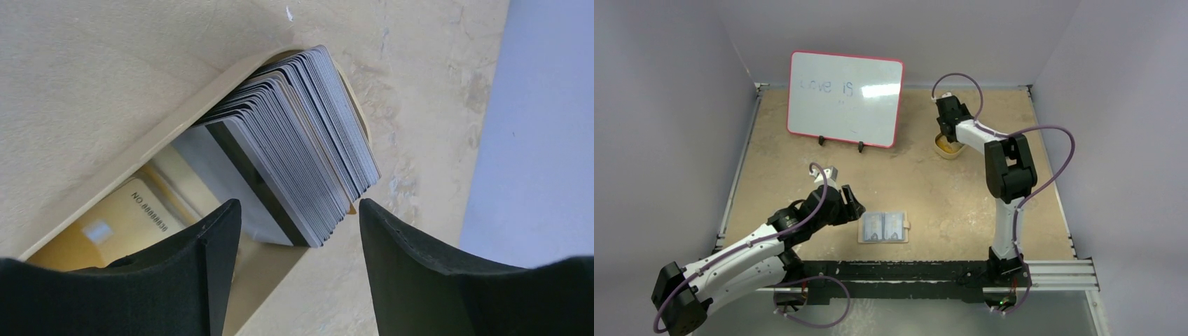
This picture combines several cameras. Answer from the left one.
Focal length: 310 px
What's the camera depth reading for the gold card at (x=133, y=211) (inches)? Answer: ~5.6 inches.
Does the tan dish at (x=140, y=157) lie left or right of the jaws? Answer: Left.
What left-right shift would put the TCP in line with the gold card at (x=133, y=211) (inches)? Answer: 3.1 inches to the left.
